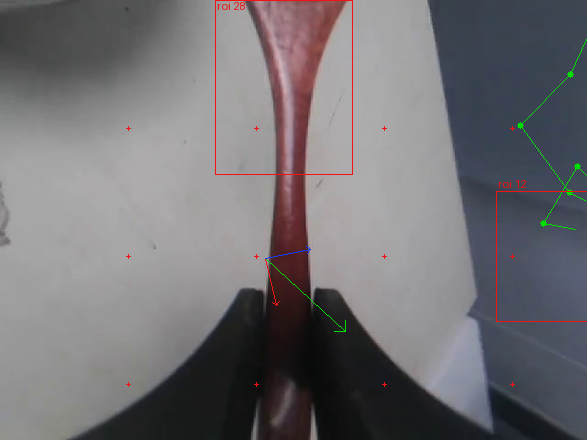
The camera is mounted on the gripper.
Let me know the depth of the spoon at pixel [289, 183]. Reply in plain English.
Along the camera's viewing axis, the spoon at pixel [289, 183] is 0.103 meters out.

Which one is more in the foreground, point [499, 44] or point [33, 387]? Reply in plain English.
Of point [499, 44] and point [33, 387], the one in front from the camera's view is point [33, 387].

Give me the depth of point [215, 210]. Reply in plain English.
Point [215, 210] has a depth from the camera of 0.286 meters.

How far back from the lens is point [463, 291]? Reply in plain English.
The distance between the lens and point [463, 291] is 0.663 meters.

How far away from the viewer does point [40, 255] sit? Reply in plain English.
The scene depth at point [40, 255] is 0.218 meters.

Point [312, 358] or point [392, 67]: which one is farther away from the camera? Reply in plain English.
Checking point [312, 358] against point [392, 67], the farther from the camera turns out to be point [392, 67].

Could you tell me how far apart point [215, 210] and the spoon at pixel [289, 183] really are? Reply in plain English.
The vector from point [215, 210] to the spoon at pixel [289, 183] has a length of 0.189 meters.

